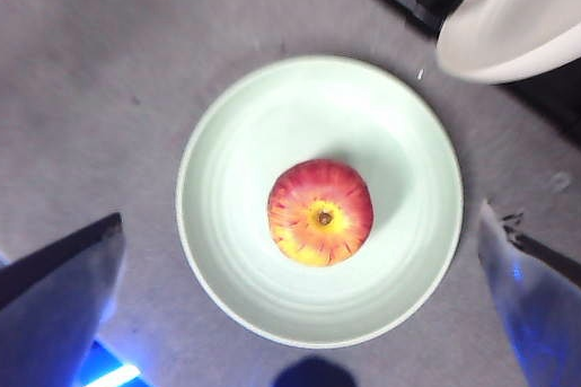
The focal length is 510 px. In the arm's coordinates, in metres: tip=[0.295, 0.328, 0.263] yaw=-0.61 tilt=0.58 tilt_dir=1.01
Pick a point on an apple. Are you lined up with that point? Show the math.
Apple: pixel (318, 200)
Spot straight below the gripper: (313, 232)
Error right in the image ≈ 0.003 m
Error up in the image ≈ 0.019 m
Image right, in the arm's axes = (cos(yaw), sin(yaw)) = (cos(-0.61), sin(-0.61)) = (0.820, -0.573)
Image up, in the arm's axes = (-sin(yaw), cos(yaw)) = (0.573, 0.820)
Move = error right × image right + error up × image up = 0.003 × (0.820, -0.573) + 0.019 × (0.573, 0.820) = (0.013, 0.014) m
Goal = tip + move = (0.295, 0.328) + (0.013, 0.014) = (0.308, 0.342) m
Distance to move = √(0.013² + 0.014²) = 0.019 m
Lined up (within 0.02 m)? 0.019 < 0.02, so yes
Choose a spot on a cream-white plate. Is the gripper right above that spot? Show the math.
Cream-white plate: pixel (304, 108)
Spot straight below the gripper: (313, 232)
Error right in the image ≈ -0.008 m
Error up in the image ≈ 0.092 m
Image right, in the arm's axes = (cos(yaw), sin(yaw)) = (cos(-0.61), sin(-0.61)) = (0.820, -0.573)
Image up, in the arm's axes = (-sin(yaw), cos(yaw)) = (0.573, 0.820)
Move = error right × image right + error up × image up = -0.008 × (0.820, -0.573) + 0.092 × (0.573, 0.820) = (0.046, 0.080) m
Goal = tip + move = (0.295, 0.328) + (0.046, 0.080) = (0.341, 0.408) m
Distance to move = √(0.046² + 0.080²) = 0.092 m
Lined up (within 0.02 m)? 0.092 ≥ 0.02, so no
